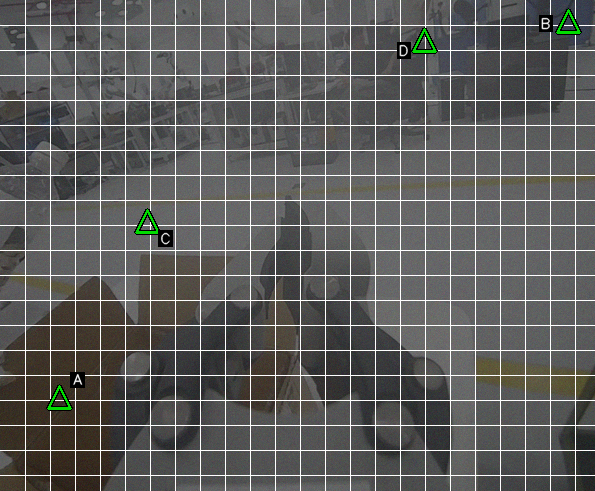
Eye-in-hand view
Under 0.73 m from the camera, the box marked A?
yep

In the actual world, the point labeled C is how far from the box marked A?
2.81 m

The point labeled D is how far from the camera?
2.75 m

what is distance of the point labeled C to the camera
2.90 m

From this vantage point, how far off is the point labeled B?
4.02 m

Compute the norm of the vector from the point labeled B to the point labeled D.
3.52 m

